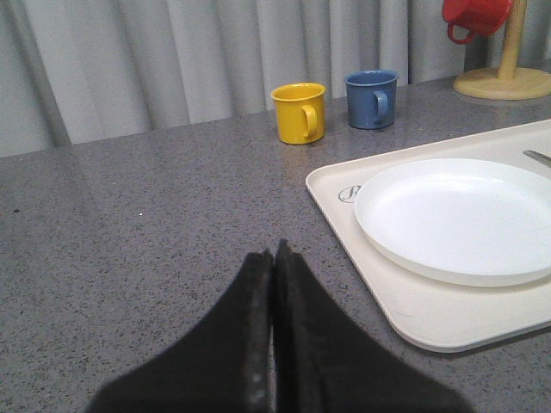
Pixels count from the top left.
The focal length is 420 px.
What's the range from the camera to point (374,52)? Use m. 0.772 m
Give me the depth of point (227,272). Use m. 0.368 m
What is the direct line distance between point (472,27) and point (530,274)? Use m. 0.461 m
Does point (154,38) appear deeper in the image than point (530,274)? Yes
